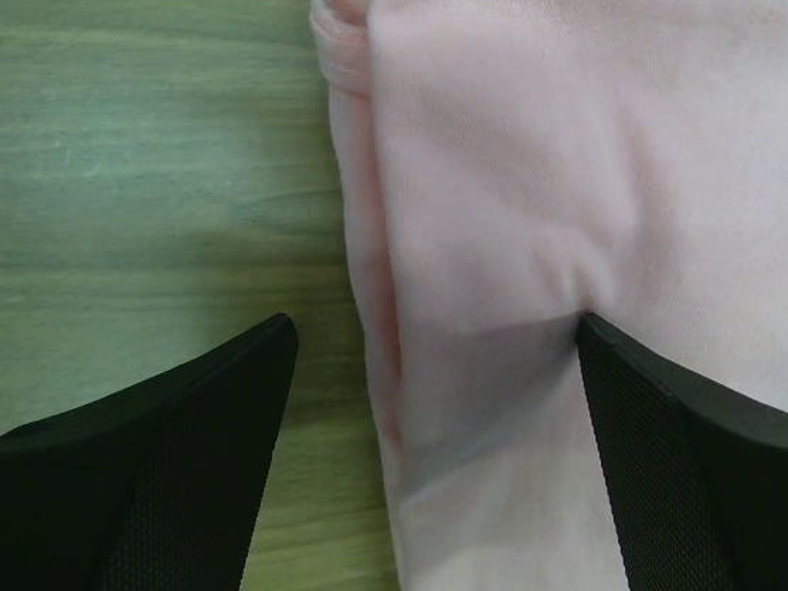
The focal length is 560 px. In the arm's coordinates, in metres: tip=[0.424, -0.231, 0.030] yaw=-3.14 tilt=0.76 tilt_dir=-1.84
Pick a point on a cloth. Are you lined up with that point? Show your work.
Cloth: pixel (631, 116)
Going straight down, the gripper lands at: (433, 327)
Offset right in the picture ≈ 0.051 m
Offset up in the picture ≈ 0.055 m
Picture right, in the arm's axes = (cos(yaw), sin(yaw)) = (cos(-3.14), sin(-3.14)) = (-1.000, -0.002)
Picture up, in the arm's axes = (-sin(yaw), cos(yaw)) = (0.002, -1.000)
Move = offset right * picture right + offset up * picture up = 0.051 * (-1.000, -0.002) + 0.055 * (0.002, -1.000) = (-0.051, -0.055) m
Goal = tip + move = (0.424, -0.231) + (-0.051, -0.055) = (0.373, -0.286) m
Distance to move = sqrt((-0.051)^2 + (-0.055)^2) = 0.075 m
Lined up (within 0.02 m)? 0.075 >= 0.02, so no
